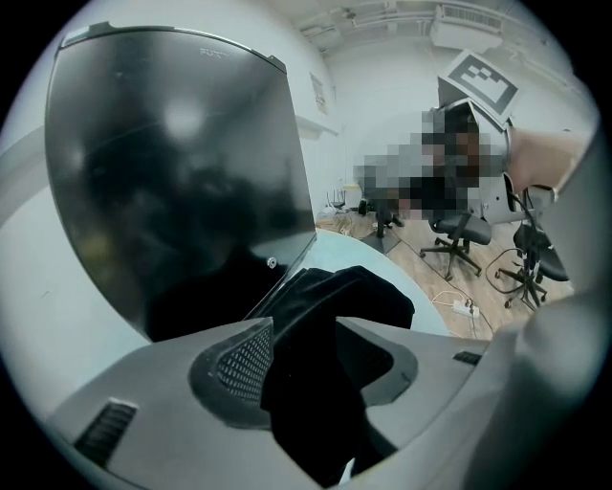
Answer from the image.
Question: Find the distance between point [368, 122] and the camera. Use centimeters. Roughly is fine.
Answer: 180

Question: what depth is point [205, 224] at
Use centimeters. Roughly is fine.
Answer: 15

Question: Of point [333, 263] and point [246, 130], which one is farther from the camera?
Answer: point [333, 263]

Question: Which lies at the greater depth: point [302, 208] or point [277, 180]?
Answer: point [302, 208]

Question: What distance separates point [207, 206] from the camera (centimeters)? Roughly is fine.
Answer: 15

